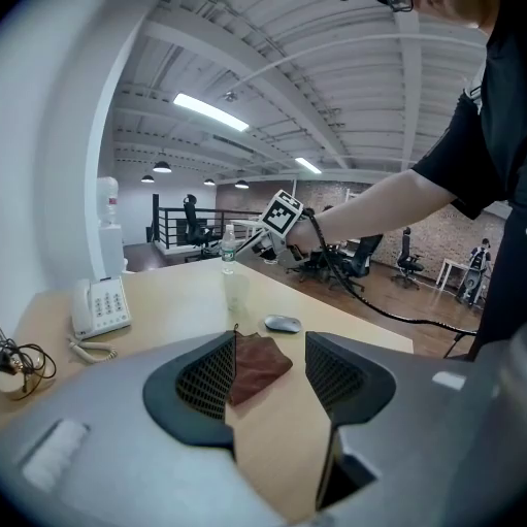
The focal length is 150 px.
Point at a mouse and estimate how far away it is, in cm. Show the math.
Position in the image: (282, 324)
Edge pixels: (264, 322), (302, 326)
Size in the image = √((302 - 264)² + (326 - 322)²) = 38 px
Actual size ≈ 10.9 cm
Distance = focal length · actual size / size in the image = 150 · 10.9 / 38 = 43.0 cm
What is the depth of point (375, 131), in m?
2.110
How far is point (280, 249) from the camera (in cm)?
33.4
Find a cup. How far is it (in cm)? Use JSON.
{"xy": [236, 293], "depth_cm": 47.5}
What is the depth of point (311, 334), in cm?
9.1
